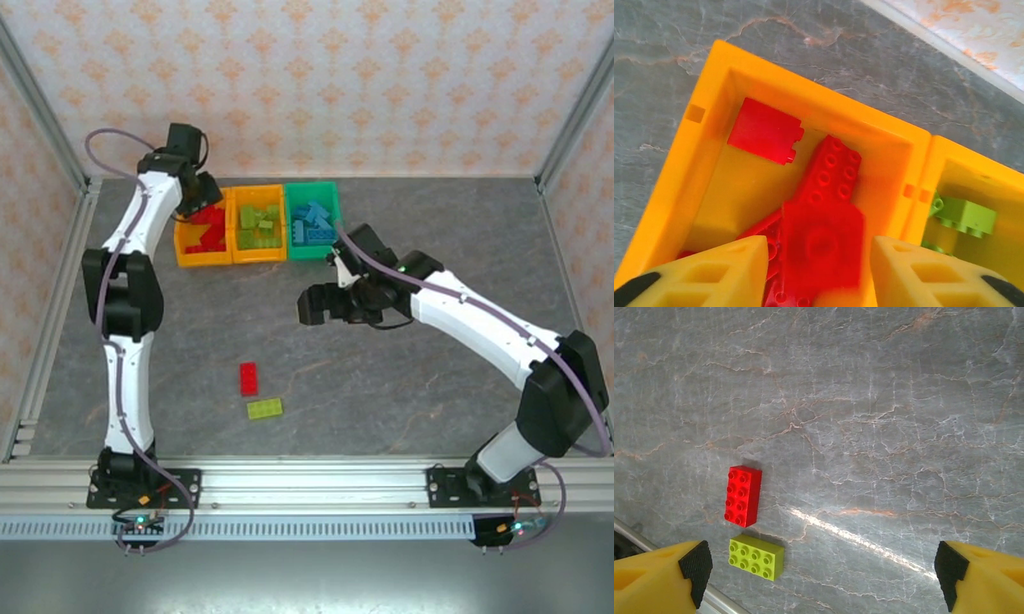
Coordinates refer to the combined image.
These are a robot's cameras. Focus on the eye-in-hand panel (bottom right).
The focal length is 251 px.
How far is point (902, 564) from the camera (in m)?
0.23
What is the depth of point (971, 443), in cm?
19.8
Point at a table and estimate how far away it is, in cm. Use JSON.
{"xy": [902, 403], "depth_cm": 21.7}
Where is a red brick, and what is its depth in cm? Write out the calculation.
Location: (742, 495)
Edges: (740, 525), (746, 466)
Span in pixels = √((746 - 740)² + (525 - 466)²) = 59 px
Actual span ≈ 6.6 cm
Distance = focal length · actual span / span in pixels = 251 · 6.6 / 59 = 28.1 cm
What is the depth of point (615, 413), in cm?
40.0
